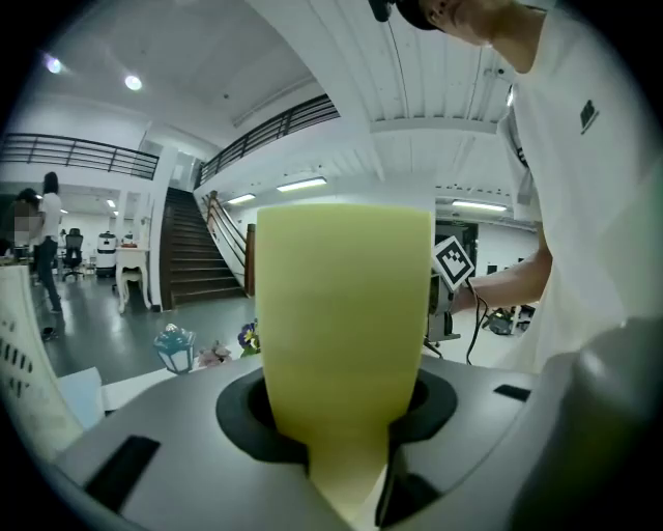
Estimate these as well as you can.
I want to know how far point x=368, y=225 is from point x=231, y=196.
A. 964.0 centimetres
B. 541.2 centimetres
B
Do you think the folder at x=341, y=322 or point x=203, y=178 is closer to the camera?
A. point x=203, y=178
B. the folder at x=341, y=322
B
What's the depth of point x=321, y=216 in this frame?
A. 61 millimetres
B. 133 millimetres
A
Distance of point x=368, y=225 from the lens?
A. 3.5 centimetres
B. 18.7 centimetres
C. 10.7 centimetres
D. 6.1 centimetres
D
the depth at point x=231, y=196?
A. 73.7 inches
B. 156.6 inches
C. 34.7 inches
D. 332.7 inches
B
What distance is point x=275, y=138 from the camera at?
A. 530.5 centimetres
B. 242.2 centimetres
B
